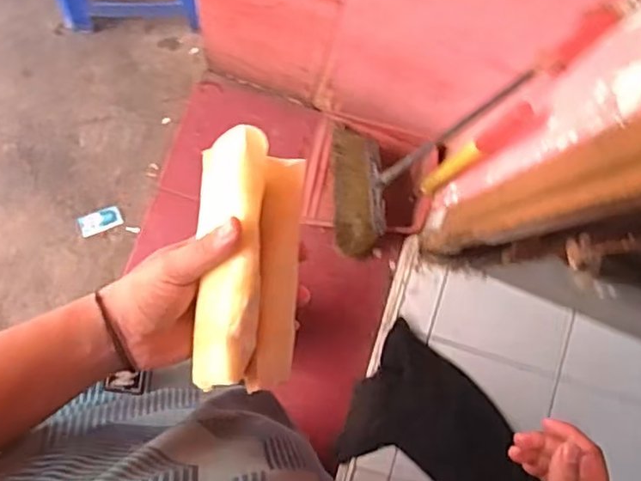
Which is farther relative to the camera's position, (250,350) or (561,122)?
(561,122)

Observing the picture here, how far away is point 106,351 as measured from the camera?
1.338 feet

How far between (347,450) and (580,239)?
2.266 ft

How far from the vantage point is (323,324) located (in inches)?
54.99

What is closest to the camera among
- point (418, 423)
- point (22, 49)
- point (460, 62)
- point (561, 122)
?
point (561, 122)

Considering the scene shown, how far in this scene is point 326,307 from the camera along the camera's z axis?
55.11 inches

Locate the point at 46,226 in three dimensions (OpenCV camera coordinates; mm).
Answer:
(-640, -33, 1467)

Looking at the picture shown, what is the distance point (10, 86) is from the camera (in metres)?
1.461

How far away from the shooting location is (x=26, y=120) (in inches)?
57.64

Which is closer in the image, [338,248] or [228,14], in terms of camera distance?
[228,14]

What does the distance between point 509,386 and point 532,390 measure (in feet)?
0.161

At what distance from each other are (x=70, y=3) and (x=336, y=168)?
66.9 centimetres

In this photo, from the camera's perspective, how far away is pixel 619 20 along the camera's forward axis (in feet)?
2.487

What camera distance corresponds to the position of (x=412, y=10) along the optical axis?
0.954m

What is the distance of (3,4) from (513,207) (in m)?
1.264

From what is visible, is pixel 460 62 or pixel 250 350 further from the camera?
pixel 460 62

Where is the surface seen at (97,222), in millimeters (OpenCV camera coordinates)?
(-516, -43, 1450)

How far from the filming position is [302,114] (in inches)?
56.84

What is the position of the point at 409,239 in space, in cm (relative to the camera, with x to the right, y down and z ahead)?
(19.7, -0.3, 138.8)

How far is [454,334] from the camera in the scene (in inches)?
54.30

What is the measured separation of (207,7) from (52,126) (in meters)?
0.542

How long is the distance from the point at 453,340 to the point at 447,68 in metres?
0.598

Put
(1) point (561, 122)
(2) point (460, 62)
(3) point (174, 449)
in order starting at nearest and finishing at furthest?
(3) point (174, 449)
(1) point (561, 122)
(2) point (460, 62)
